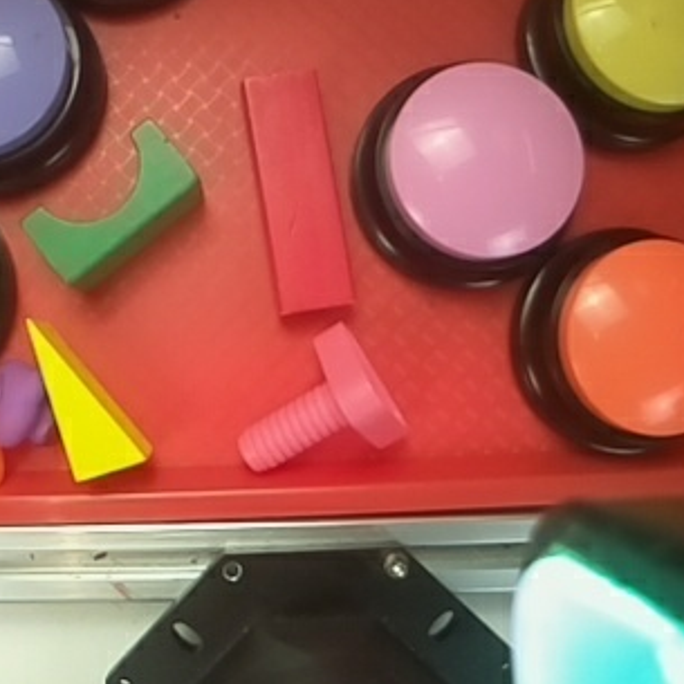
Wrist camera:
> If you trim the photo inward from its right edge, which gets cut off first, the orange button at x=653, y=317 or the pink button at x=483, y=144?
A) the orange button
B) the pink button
A) the orange button
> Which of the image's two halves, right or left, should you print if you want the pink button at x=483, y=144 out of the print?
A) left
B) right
A) left
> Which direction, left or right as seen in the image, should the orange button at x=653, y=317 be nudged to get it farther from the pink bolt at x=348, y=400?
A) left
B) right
B) right
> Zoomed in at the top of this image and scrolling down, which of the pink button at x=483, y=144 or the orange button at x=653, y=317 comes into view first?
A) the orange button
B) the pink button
B) the pink button
